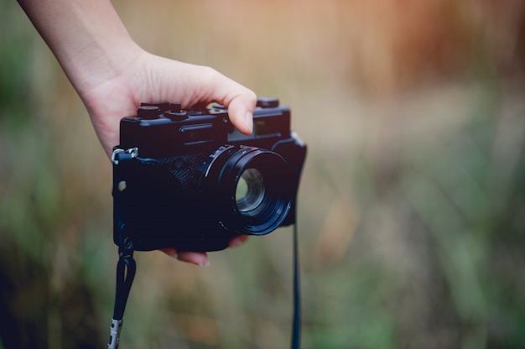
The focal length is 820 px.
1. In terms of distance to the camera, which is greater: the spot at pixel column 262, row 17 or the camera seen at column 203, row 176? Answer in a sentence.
Looking at the spot at pixel column 262, row 17 and the camera seen at column 203, row 176, the one further back is the spot at pixel column 262, row 17.
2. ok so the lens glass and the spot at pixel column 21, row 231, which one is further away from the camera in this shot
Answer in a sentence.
Of the pair the lens glass and the spot at pixel column 21, row 231, the one farther out is the spot at pixel column 21, row 231.
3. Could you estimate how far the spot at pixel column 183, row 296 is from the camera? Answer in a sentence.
Along the camera's viewing axis, the spot at pixel column 183, row 296 is 717 millimeters out.
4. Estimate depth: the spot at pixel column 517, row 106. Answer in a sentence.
The scene depth at the spot at pixel column 517, row 106 is 734 millimeters.
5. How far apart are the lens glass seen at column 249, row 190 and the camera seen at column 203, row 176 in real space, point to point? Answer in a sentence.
The distance separating the lens glass seen at column 249, row 190 and the camera seen at column 203, row 176 is roughly 60 millimeters.
